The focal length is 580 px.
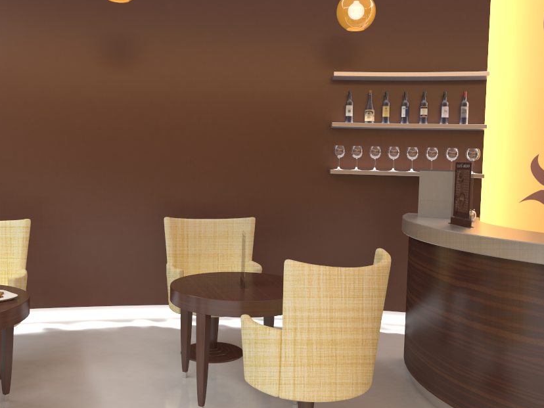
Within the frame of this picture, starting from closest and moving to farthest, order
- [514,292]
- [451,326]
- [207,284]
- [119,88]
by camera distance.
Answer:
[514,292]
[451,326]
[207,284]
[119,88]

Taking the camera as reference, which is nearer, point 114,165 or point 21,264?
point 21,264

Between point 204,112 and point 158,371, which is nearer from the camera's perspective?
point 158,371

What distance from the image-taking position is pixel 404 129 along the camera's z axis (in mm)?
5354

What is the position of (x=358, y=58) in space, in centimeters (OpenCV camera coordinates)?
(80, -134, 540)

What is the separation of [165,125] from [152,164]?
1.25 feet

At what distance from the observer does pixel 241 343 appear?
15.4 ft

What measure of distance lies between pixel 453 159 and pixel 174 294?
2921 millimetres

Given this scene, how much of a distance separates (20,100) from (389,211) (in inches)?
135

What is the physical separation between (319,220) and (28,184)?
265cm

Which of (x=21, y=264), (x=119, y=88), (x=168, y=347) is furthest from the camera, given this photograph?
(x=119, y=88)

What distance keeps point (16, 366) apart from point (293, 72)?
11.1 ft

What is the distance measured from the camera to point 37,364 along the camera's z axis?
4036 mm

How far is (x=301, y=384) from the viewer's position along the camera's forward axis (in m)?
2.72

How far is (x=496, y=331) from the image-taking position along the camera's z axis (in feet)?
10.3

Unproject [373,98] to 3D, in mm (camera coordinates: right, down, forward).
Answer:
(937, -972, 5408)

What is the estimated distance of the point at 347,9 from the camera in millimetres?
4365

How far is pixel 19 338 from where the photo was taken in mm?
4601

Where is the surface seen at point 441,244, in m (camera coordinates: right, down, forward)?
(0.97, 0.23, 3.41)

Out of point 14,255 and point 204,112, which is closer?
point 14,255

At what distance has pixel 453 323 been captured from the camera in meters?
3.39

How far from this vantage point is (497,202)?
596 cm

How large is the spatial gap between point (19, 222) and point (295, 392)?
2378mm
